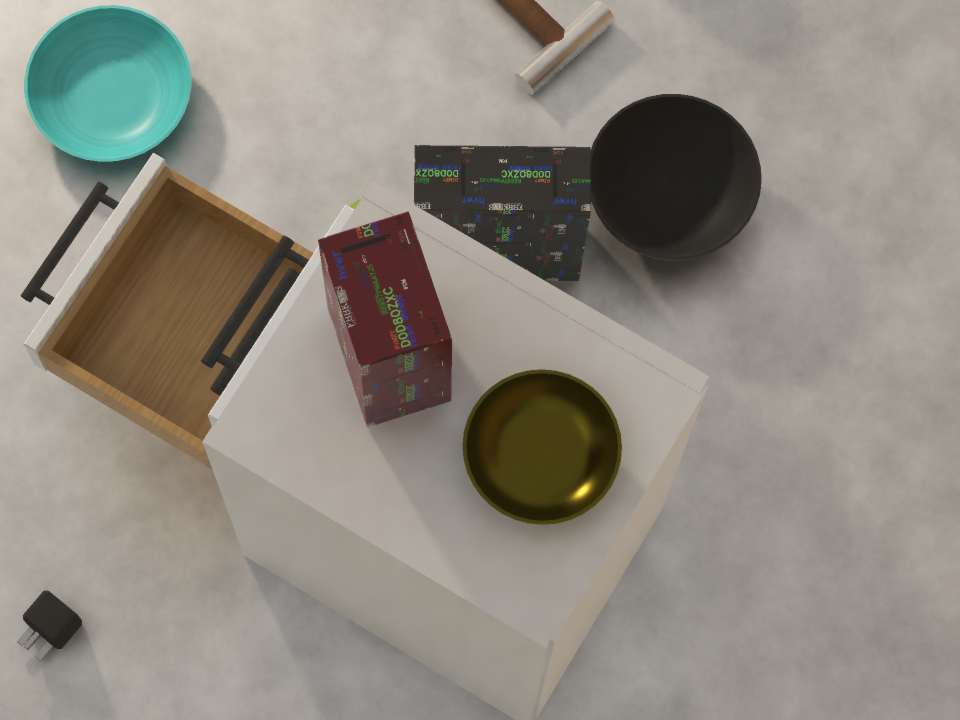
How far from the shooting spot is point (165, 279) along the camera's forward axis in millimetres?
2346

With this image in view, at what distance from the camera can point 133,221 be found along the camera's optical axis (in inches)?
90.67

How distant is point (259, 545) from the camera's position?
2363 mm

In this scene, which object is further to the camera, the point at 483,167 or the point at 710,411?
the point at 710,411

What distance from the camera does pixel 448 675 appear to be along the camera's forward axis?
2425 millimetres

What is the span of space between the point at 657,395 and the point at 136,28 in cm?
78.9

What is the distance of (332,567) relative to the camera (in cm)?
224.1

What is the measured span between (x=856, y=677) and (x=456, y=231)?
644 millimetres

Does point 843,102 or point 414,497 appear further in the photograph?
point 843,102

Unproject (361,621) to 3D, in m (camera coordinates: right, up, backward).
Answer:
(-0.107, -0.237, -2.430)

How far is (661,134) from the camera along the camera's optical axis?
257.1cm

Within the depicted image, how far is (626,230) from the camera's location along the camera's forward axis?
2.545m

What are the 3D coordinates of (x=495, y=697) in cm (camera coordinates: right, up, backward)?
(1.4, -30.0, -238.3)

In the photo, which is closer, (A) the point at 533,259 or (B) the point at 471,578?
(B) the point at 471,578

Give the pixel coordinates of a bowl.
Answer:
[107,83]

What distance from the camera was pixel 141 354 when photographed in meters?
2.327

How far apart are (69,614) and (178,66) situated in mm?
543

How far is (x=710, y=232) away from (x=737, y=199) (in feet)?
0.133
